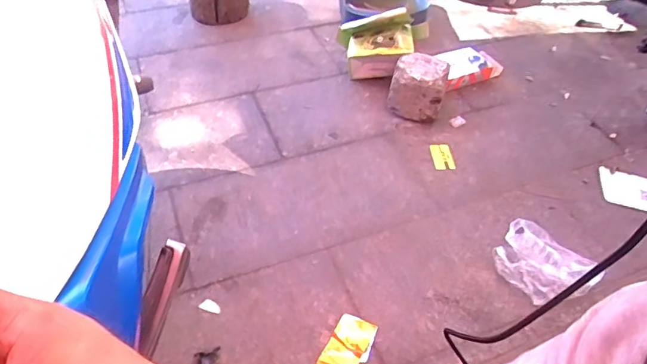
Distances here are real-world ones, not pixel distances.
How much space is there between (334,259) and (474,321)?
1.078 ft

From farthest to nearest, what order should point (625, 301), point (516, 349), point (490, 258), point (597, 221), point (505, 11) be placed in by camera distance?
point (505, 11) > point (597, 221) > point (490, 258) > point (516, 349) > point (625, 301)

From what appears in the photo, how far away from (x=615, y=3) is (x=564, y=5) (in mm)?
216

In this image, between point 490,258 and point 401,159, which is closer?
point 490,258

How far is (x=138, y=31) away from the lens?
1.699 m

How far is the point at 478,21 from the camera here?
2020mm

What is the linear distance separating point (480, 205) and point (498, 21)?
1.190m

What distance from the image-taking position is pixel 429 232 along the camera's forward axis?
1170 millimetres

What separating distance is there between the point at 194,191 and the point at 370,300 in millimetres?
521

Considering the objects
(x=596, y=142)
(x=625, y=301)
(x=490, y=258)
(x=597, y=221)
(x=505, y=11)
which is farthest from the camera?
(x=505, y=11)

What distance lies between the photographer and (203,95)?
1488mm

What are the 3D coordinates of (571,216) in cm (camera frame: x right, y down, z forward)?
(64.2, 8.9, 123.5)

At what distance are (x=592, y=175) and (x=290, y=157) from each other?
33.46 inches

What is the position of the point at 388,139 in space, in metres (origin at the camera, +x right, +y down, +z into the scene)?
(0.191, -0.124, 1.407)

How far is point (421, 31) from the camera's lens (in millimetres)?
1612

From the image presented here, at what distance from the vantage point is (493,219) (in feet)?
3.955

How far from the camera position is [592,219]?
1.231 m

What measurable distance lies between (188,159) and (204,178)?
89 mm

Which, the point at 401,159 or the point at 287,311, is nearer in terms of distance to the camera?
the point at 287,311

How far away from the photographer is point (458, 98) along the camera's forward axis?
1559 millimetres

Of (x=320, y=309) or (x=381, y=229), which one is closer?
(x=320, y=309)

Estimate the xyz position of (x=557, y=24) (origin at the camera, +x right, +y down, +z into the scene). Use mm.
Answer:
(1015, -681, 2067)

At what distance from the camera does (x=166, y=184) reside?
121.3 cm
